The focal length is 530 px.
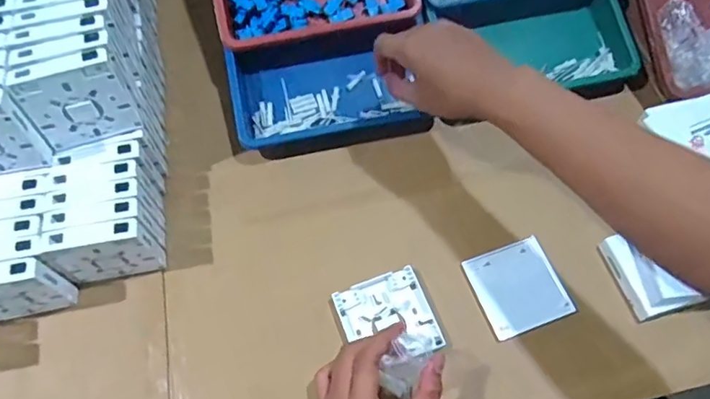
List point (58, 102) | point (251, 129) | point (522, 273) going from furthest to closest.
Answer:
point (251, 129), point (522, 273), point (58, 102)

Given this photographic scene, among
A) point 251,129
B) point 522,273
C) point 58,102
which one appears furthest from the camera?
point 251,129

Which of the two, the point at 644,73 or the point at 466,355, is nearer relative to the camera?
the point at 466,355

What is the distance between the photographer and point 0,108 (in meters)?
0.450

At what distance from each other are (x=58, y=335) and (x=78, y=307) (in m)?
0.031

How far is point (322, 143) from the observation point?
629 mm

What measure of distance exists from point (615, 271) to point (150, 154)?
498 millimetres

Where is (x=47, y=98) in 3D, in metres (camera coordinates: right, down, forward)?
(-0.276, -0.091, 0.477)

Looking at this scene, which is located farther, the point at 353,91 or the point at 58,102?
the point at 353,91

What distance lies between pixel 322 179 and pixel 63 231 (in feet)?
0.889

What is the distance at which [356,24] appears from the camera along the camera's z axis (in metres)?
0.639

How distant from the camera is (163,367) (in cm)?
52.0

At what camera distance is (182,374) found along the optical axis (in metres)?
0.517

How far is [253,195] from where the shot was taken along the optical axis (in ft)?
1.981

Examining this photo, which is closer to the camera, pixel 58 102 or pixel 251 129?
pixel 58 102

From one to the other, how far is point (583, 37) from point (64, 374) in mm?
698

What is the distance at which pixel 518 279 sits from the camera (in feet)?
1.784

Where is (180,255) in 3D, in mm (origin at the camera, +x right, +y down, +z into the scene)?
(-185, 59, 565)

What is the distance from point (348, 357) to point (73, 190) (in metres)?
0.306

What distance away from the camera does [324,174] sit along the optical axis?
624 millimetres

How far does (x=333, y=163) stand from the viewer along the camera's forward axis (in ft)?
2.055

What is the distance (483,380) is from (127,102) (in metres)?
0.429

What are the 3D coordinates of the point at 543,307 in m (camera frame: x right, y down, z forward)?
(0.189, 0.108, 0.532)
